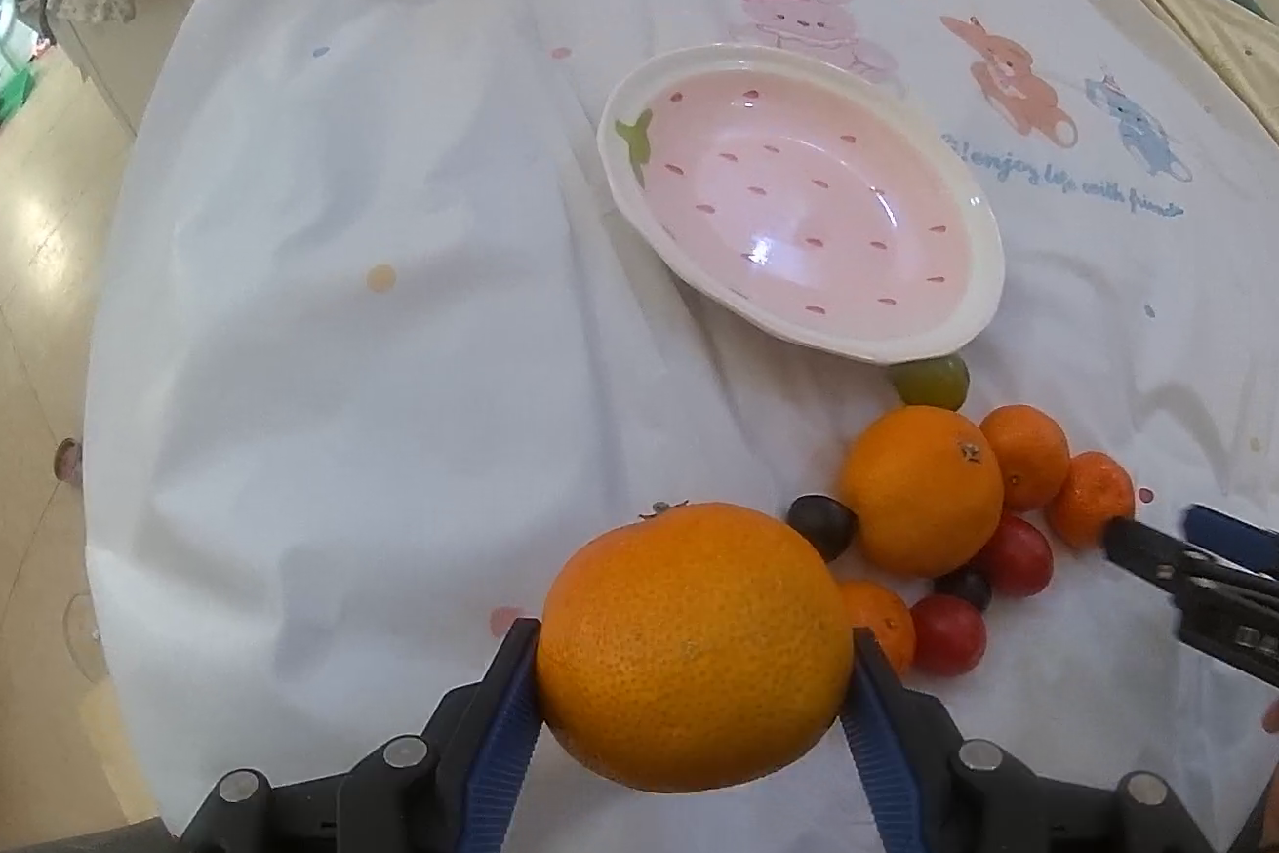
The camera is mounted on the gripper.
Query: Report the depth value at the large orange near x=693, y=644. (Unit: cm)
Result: 8.9 cm
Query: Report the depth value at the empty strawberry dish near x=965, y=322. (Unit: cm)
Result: 23.4 cm
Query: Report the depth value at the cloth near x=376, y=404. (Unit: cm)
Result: 17.5 cm
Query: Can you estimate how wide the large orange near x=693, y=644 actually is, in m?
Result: 0.054 m
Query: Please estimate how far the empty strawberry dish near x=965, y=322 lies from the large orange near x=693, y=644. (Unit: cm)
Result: 21.0 cm
